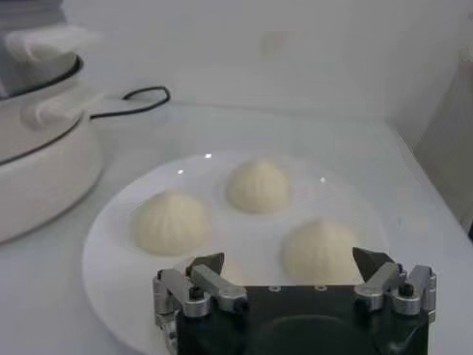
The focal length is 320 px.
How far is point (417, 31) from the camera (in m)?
0.58
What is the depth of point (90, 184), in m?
0.42
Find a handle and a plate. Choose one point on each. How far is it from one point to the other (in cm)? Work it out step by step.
Handle: pixel (38, 44), depth ~ 27.4 cm
Plate: pixel (120, 266), depth ~ 31.6 cm
Difference in the image plane ~ 21.0 cm
Depth difference = 31.6 - 27.4 = 4.2 cm
Total distance = sqrt(difference in the image plane**2 + depth difference**2) = sqrt(21.0**2 + 4.2**2) = 21.4 cm
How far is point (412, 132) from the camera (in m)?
0.69
